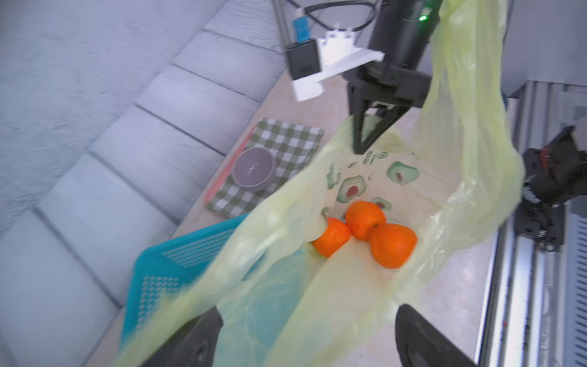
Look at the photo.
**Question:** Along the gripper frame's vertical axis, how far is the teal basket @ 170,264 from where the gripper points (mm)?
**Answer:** 232mm down

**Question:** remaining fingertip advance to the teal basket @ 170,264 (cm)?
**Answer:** 26.3cm

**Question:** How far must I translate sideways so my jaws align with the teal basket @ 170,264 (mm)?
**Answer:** 277mm to the left

